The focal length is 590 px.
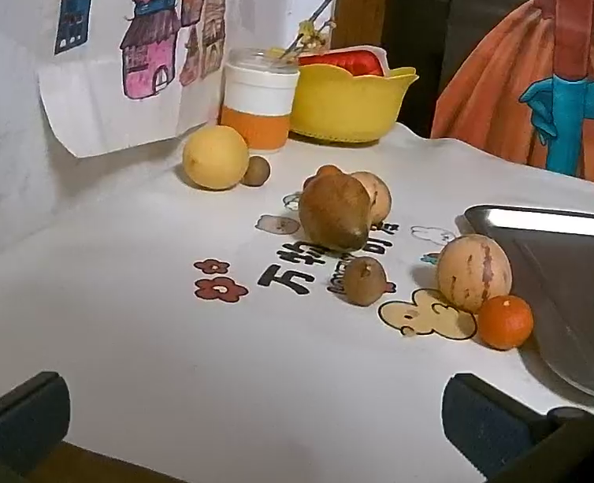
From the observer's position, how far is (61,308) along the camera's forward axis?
0.29m

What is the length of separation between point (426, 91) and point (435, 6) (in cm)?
16.4

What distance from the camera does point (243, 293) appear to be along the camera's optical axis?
34.0 cm

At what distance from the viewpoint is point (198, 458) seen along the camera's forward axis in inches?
8.26

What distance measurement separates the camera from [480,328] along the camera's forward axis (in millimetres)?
321

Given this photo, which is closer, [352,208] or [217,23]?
[352,208]

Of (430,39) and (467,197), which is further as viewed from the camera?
(430,39)

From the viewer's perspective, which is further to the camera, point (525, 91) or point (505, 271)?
point (525, 91)

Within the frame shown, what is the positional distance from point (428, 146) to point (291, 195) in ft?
1.17

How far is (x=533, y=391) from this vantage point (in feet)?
0.93

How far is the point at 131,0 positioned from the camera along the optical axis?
408 mm

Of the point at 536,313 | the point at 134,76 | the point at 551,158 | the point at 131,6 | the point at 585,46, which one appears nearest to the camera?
the point at 536,313

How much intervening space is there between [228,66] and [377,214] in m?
0.27

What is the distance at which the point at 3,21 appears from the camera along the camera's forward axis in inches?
11.54

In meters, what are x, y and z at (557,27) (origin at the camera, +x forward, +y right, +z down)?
(0.976, 0.498, -0.400)

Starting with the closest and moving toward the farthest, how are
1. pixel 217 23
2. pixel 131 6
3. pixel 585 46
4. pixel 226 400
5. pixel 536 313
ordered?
pixel 226 400
pixel 536 313
pixel 131 6
pixel 217 23
pixel 585 46

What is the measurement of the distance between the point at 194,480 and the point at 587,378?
0.22 meters

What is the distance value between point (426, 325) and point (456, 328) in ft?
0.06

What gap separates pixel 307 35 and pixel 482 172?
11.09 inches

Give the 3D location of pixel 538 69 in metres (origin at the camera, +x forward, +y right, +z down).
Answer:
(1.012, 0.463, -0.323)

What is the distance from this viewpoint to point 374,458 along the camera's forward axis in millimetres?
226

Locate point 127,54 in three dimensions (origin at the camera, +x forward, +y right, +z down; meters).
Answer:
(0.427, -0.131, -0.146)

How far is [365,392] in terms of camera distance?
0.876 feet
